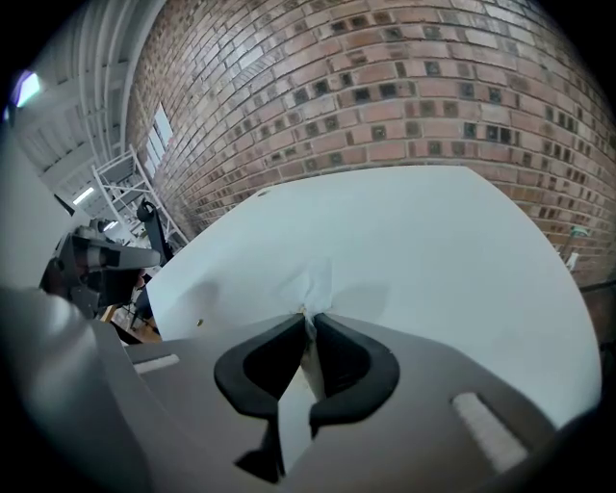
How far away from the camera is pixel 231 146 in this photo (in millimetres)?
568

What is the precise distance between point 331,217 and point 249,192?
0.64m

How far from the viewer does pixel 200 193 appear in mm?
909

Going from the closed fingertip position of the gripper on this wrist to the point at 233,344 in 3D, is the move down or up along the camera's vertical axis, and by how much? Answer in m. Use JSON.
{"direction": "down", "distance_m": 0.049}

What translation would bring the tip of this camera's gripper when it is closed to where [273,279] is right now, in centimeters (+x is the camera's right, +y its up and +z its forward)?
(-3.8, 0.8, 6.9)

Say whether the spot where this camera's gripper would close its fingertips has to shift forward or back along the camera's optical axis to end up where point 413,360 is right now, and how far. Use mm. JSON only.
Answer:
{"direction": "back", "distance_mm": 19}

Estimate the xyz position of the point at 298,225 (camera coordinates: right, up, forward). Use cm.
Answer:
(-2.0, 3.3, 25.9)

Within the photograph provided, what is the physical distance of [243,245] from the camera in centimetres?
26.8

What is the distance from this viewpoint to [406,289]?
0.377 ft

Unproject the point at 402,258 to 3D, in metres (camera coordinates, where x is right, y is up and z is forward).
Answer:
(0.100, -0.016, 0.140)

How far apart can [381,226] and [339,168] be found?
37.4cm

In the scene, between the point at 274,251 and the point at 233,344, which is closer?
the point at 233,344

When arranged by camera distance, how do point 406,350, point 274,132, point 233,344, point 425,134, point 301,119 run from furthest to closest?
point 274,132, point 301,119, point 425,134, point 233,344, point 406,350

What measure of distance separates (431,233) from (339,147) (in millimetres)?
416

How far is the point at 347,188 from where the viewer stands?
334mm

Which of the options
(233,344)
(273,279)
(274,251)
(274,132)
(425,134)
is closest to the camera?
(233,344)

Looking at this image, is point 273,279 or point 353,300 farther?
point 273,279

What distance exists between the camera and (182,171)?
2.759 ft

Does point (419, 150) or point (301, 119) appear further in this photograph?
point (301, 119)

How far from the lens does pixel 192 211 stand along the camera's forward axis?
1155 millimetres

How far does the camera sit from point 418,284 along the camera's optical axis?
114 millimetres

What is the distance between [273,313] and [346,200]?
0.24 meters

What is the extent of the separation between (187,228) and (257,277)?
6.665 ft

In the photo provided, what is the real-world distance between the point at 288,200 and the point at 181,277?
1.047ft

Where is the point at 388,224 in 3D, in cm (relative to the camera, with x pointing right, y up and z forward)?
(11.0, 2.7, 18.9)

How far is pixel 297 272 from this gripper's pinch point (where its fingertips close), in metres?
0.07

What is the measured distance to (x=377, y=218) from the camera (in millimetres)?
208
